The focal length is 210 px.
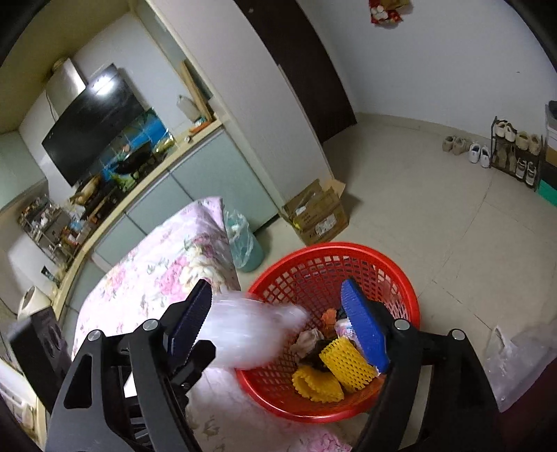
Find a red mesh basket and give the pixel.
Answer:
(334, 248)

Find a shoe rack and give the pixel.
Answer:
[514, 152]

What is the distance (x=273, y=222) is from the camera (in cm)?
146.9

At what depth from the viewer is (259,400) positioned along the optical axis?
158 millimetres

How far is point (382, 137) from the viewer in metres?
1.595

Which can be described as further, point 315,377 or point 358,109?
point 358,109

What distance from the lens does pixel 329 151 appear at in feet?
5.954

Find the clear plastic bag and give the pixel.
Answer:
(251,333)

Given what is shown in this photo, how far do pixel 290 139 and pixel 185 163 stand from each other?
57.3 centimetres

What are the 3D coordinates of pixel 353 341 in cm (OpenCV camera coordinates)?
(9.6, 14.0, 22.8)

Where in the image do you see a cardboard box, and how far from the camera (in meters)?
(320, 215), 1.029 meters

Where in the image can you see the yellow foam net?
[344, 361]

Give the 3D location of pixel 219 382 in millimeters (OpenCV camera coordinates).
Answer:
(-59, 159, 175)

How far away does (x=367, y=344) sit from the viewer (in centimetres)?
7.4

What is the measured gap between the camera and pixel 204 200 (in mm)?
578

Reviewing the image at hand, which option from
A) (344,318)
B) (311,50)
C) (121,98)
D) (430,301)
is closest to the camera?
(344,318)

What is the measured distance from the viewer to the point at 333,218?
1.069 meters

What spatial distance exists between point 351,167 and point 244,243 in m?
0.983

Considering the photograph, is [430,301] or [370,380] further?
[430,301]

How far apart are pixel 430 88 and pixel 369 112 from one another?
0.833 m

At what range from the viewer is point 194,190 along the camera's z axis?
113.7cm

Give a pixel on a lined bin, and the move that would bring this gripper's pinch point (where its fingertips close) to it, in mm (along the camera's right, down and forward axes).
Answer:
(244, 244), offset (-174, 47, 1007)

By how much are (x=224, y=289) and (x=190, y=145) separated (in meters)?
0.960
